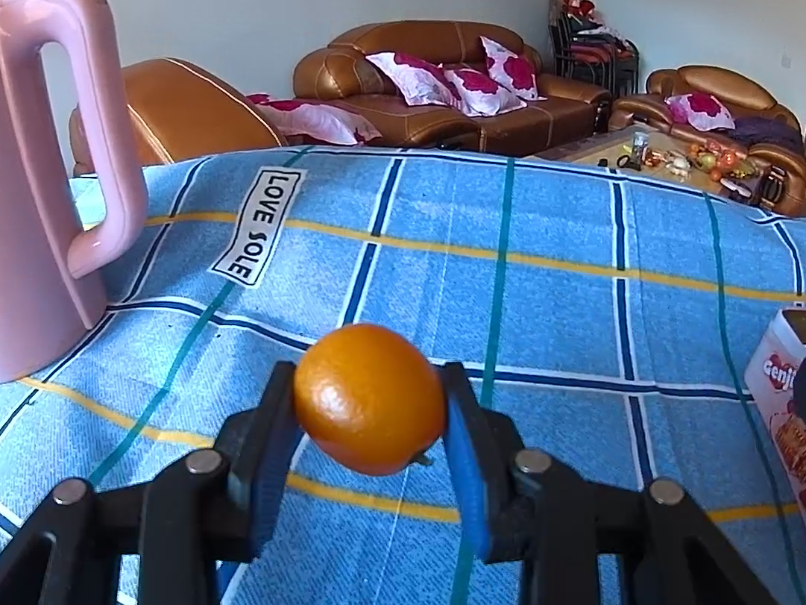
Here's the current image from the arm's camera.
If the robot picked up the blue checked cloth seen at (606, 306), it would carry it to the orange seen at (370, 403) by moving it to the left in the frame.
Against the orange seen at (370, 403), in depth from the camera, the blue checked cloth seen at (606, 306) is farther.
